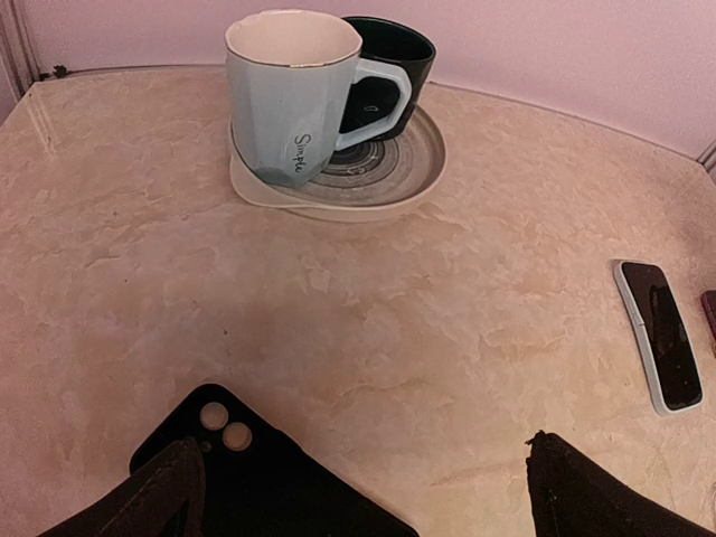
Depth comparison between the plate at (380, 191) and the blue mug at (297, 96): which is farther? The plate
Depth check: is the black case at (225, 446) in front of the black mug at (369, 103) from the camera's point of view? Return a boolean. True
Distance of the blue mug at (297, 96) relative to the black case at (225, 446)? Give it in cm. About 19 cm
Work out whether the spot at (333, 33) or the spot at (437, 149) is the more distant one. The spot at (437, 149)
Depth of the spot at (493, 58) from the viewer? Give it in cm. About 44 cm
Based on this photo, what's the distance between the spot at (333, 33) and the spot at (480, 401)? Give it in cm. About 26 cm
Need depth of the spot at (326, 159) from the camera. Give it in cm. About 27 cm
